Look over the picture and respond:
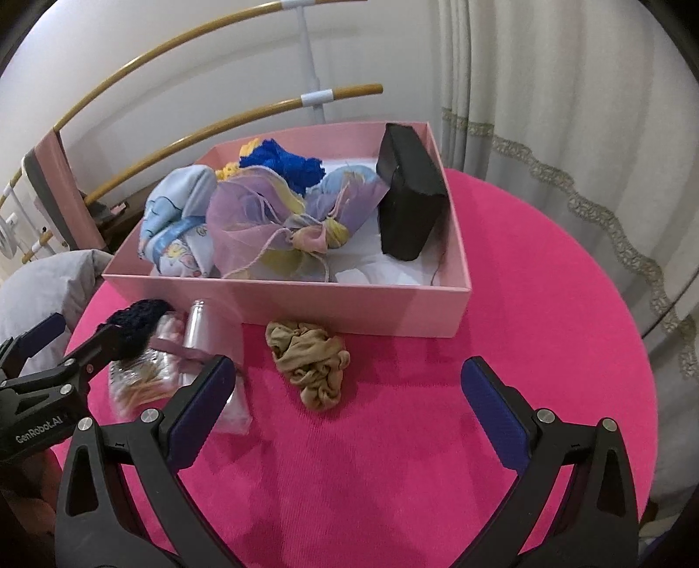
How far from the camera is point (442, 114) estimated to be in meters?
1.385

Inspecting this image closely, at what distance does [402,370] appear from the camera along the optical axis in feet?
0.496

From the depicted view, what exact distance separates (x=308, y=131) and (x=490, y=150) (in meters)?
1.290

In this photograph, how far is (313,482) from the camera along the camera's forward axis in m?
0.115

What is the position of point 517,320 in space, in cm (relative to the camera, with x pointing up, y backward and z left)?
(-2.8, -15.8, -11.7)

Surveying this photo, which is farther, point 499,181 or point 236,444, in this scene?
point 499,181

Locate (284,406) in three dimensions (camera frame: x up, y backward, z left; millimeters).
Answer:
(-74, -145, 37)

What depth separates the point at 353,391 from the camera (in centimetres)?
14.7

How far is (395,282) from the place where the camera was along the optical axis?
19.2 cm

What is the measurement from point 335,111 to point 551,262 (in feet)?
5.156

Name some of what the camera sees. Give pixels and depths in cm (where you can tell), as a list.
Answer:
- crumpled tan stocking [310, 363]: 13.6 cm
- sheer purple pouch [262, 219]
- printed blue cloth [175, 210]: 20.0 cm
- black case [411, 197]: 16.8 cm
- clear plastic bottle [197, 332]
- pink box [350, 306]: 14.6 cm

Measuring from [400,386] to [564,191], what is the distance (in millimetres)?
1120

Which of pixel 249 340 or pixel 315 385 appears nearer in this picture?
pixel 315 385

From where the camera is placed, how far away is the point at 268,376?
15.8 centimetres

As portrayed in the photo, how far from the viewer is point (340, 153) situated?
1.054ft

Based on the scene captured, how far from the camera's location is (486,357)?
0.147 meters

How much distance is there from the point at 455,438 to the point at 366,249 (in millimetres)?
153

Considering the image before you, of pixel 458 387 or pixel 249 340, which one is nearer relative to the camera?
pixel 458 387
